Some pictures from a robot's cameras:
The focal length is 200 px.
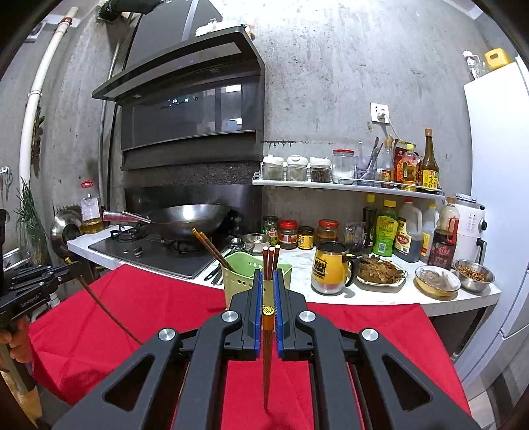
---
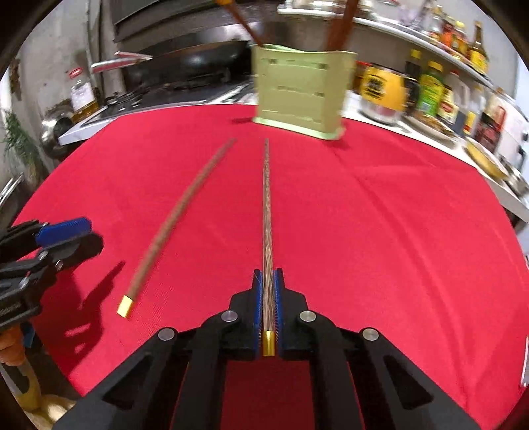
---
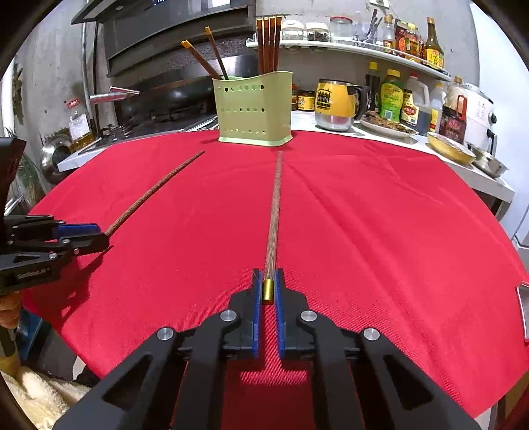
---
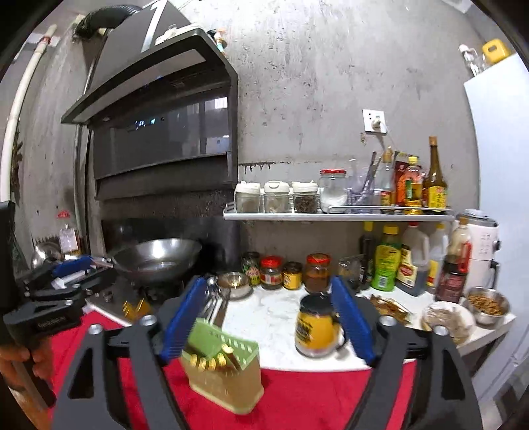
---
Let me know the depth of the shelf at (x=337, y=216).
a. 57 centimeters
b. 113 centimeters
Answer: a
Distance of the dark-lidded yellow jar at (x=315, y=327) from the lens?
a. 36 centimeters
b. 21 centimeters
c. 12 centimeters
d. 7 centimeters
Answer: a
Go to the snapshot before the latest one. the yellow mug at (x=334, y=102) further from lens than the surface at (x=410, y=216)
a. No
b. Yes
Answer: b
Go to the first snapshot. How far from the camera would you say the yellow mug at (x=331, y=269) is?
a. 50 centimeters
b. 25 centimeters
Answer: a
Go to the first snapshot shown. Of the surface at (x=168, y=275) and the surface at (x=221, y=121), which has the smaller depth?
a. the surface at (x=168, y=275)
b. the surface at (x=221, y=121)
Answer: a
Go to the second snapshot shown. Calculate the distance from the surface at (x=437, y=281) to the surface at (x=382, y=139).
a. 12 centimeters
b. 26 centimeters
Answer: b
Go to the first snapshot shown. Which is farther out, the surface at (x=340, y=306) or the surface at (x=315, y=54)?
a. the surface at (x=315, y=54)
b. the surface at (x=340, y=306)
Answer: a
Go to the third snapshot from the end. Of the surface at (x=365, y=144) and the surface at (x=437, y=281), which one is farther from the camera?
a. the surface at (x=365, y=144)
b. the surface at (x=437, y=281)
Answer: a
